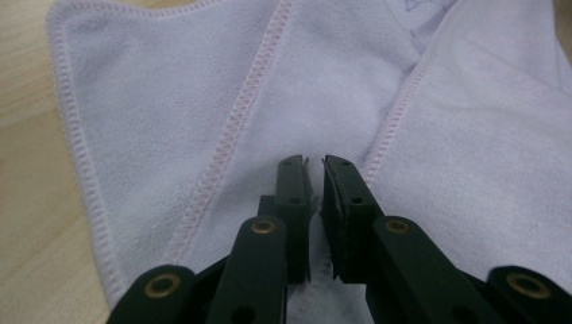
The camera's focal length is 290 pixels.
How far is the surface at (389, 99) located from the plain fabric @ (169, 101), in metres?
0.105 metres

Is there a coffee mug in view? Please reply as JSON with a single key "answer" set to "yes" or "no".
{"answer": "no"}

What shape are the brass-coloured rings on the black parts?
Round

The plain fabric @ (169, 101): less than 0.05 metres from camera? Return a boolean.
false

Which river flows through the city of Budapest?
The Danube

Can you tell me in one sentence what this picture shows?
A black robotic gripper is positioned over pale, lavender-white cloth with stitched edges, lying on a light wooden surface.

